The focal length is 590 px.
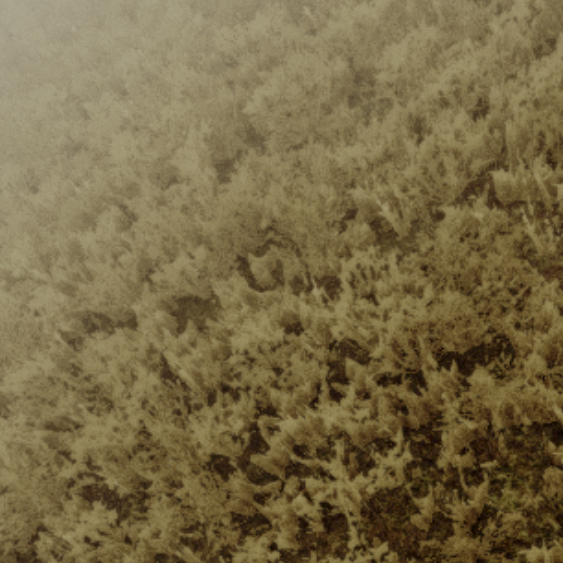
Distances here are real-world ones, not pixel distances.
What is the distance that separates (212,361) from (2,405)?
2.77m

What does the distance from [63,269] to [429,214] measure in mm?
4362

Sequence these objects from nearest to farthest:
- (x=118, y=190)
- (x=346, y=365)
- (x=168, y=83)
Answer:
(x=346, y=365), (x=118, y=190), (x=168, y=83)

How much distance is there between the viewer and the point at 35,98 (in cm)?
956

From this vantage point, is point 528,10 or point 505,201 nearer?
point 505,201

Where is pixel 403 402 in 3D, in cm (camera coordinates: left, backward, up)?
(-89, -421, -89)

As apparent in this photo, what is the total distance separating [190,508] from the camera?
4.44m

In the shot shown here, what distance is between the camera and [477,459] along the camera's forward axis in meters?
3.79

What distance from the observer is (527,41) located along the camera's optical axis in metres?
5.63

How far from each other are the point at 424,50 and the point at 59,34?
24.8 ft

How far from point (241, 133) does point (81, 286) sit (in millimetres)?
2579

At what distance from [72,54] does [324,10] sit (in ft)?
15.0

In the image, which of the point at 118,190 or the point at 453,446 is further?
the point at 118,190

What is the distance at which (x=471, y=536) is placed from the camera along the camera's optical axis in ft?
11.4

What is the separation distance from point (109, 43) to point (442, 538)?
879 centimetres

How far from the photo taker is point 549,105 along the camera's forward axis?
495 cm

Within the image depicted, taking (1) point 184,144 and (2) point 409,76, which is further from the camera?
(1) point 184,144

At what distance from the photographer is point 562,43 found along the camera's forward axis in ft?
17.0

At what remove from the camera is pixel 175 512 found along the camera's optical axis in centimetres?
397

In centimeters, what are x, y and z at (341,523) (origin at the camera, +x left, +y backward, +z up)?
(-42, -387, -169)

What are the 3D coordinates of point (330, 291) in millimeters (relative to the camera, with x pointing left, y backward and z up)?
(-422, -5253, -128)

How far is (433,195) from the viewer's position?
5440mm

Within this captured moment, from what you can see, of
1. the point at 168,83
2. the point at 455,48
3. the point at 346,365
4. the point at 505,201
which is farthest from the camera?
the point at 168,83
